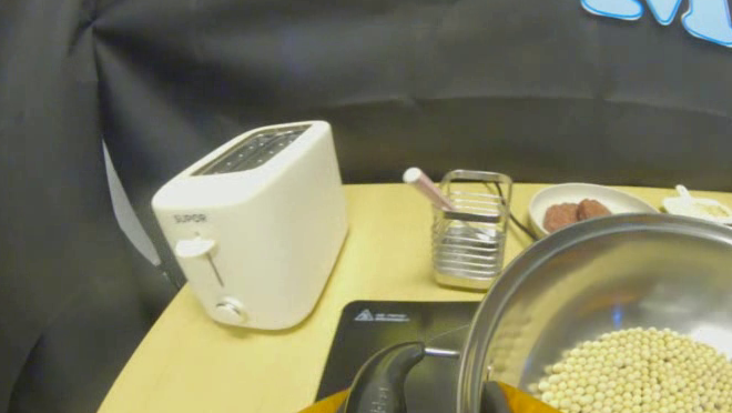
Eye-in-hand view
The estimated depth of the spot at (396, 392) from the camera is 88 millimeters.
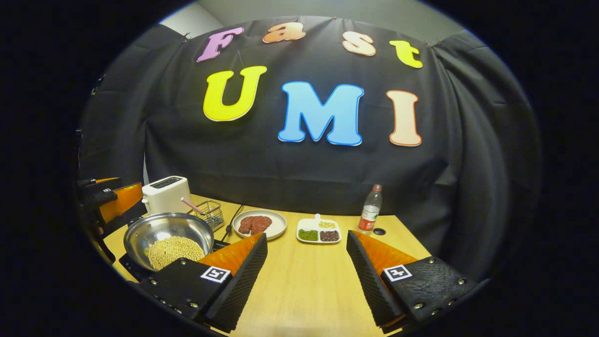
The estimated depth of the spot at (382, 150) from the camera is 603 millimeters.
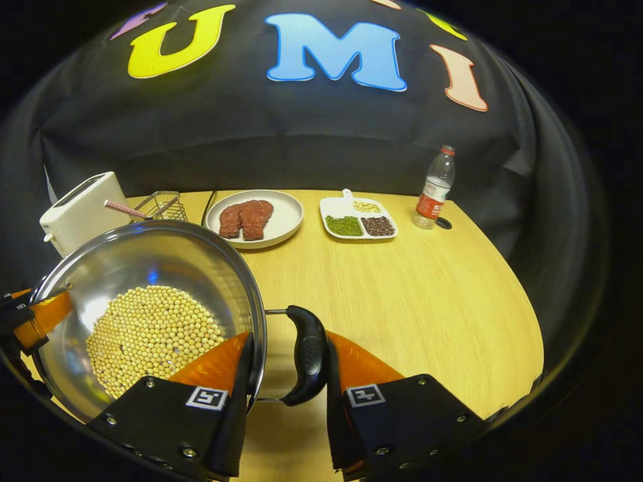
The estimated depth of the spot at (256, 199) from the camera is 496 millimeters.
